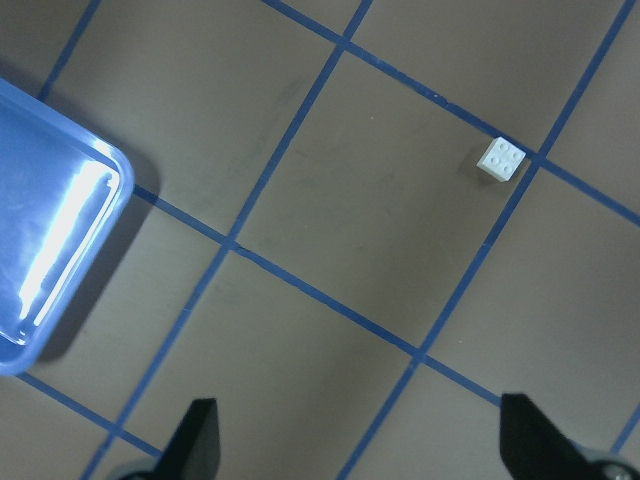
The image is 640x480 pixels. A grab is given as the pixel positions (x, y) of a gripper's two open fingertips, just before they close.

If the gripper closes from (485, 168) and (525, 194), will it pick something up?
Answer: No

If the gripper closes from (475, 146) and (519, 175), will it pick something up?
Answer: Yes

